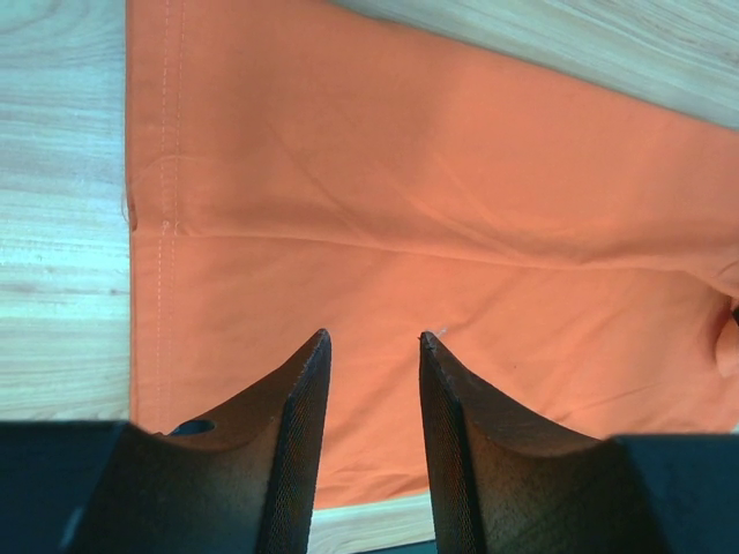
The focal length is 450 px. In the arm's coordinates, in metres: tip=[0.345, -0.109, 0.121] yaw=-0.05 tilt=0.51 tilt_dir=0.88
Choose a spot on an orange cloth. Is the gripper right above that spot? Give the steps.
Orange cloth: pixel (462, 173)
Going straight down, the gripper lands at: (310, 231)
Offset right in the picture ≈ 0.088 m
Offset up in the picture ≈ 0.025 m
Picture right, in the arm's axes = (cos(yaw), sin(yaw)) = (cos(-0.05), sin(-0.05)) = (0.999, -0.050)
Picture up, in the arm's axes = (-sin(yaw), cos(yaw)) = (0.050, 0.999)
Move = offset right × picture right + offset up × picture up = 0.088 × (0.999, -0.050) + 0.025 × (0.050, 0.999) = (0.089, 0.021) m
Target = tip + move = (0.345, -0.109) + (0.089, 0.021) = (0.434, -0.088) m
Distance to move = √(0.089² + 0.021²) = 0.091 m
Lined up (within 0.02 m)? 0.091 ≥ 0.02, so no
